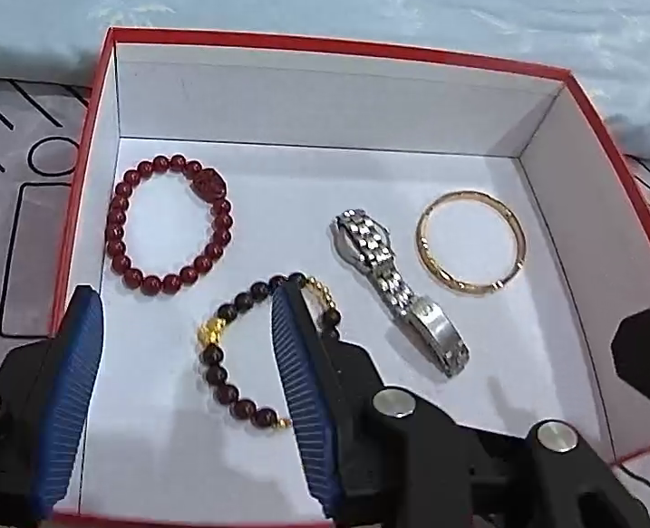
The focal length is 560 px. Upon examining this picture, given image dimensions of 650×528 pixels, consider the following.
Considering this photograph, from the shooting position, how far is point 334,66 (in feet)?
0.755

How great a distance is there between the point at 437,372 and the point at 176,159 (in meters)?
0.147

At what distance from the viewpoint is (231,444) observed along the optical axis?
0.190 m

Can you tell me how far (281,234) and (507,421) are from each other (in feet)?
0.421

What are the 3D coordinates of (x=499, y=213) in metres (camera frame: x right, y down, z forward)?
(0.091, -0.023, 0.280)

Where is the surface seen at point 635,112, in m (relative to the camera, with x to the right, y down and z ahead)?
(0.203, -0.081, 0.309)

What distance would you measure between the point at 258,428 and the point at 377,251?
9.1 cm

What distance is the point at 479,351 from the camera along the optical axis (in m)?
0.235

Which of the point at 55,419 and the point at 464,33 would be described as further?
the point at 464,33

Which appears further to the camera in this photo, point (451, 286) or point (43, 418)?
point (451, 286)

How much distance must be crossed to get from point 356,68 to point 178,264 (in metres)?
0.114

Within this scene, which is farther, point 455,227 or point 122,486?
point 455,227

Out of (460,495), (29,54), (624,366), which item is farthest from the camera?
(29,54)

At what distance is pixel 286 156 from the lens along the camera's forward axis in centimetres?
26.4

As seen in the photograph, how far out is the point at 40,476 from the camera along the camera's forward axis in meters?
0.067

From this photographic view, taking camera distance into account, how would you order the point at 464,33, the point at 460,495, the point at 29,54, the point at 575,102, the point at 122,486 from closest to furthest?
the point at 460,495 < the point at 122,486 < the point at 29,54 < the point at 575,102 < the point at 464,33

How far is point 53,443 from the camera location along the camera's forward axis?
7.5cm

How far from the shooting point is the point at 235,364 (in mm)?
205

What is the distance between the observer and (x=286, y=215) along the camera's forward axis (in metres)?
0.247

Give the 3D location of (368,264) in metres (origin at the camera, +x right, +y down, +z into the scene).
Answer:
(0.019, 0.001, 0.238)

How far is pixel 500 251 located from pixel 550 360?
0.060 m

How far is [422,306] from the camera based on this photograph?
0.227 m

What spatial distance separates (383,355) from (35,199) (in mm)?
161
